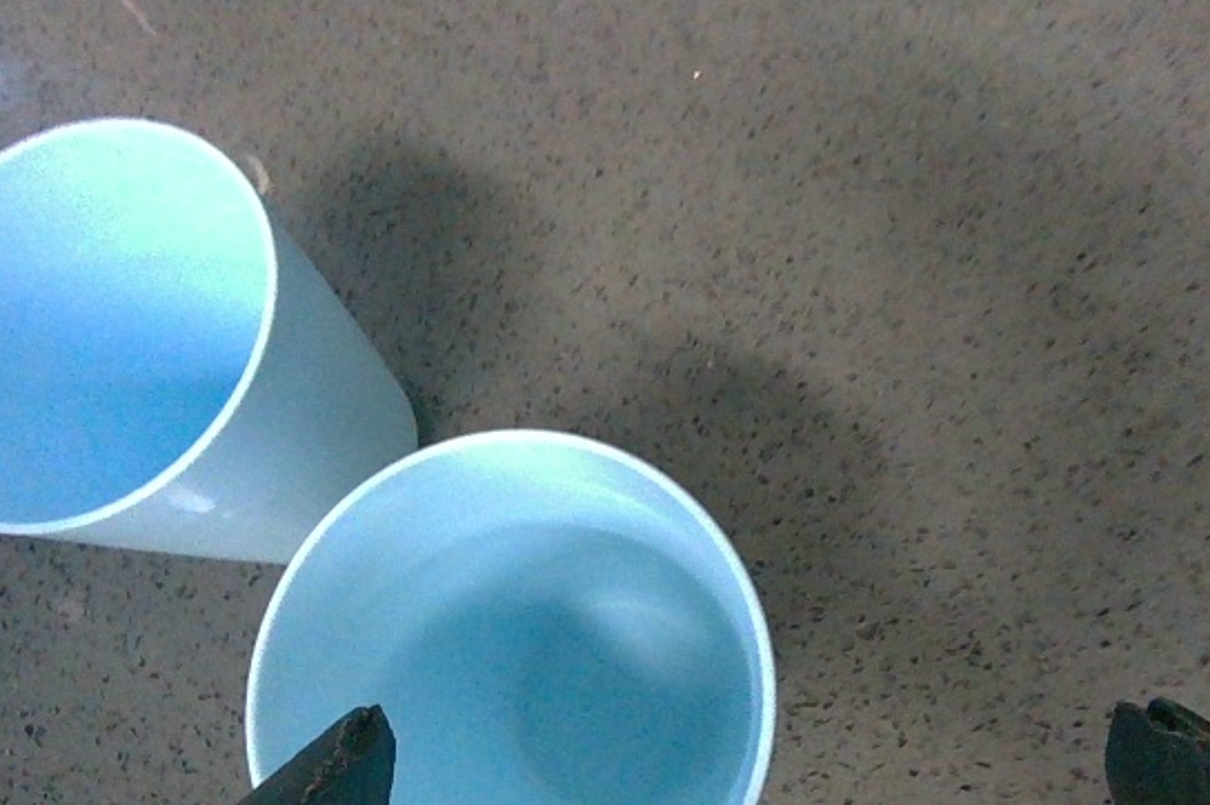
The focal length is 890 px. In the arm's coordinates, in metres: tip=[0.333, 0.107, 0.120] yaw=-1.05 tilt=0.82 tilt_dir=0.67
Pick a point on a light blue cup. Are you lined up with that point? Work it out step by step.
Light blue cup: pixel (550, 621)
Spot straight below the gripper: (731, 733)
Offset right in the picture: about -0.048 m
Offset up in the picture: about 0.030 m
Picture right, in the arm's axes = (cos(yaw), sin(yaw)) = (cos(-1.05), sin(-1.05)) = (0.498, -0.867)
Picture up, in the arm's axes = (-sin(yaw), cos(yaw)) = (0.867, 0.498)
Move = offset right * picture right + offset up * picture up = -0.048 * (0.498, -0.867) + 0.030 * (0.867, 0.498) = (0.002, 0.057) m
New position = tip + move = (0.333, 0.107) + (0.002, 0.057) = (0.335, 0.164) m
Distance to move = sqrt(0.002^2 + 0.057^2) = 0.057 m
Lined up (within 0.02 m)? 0.057 >= 0.02, so no
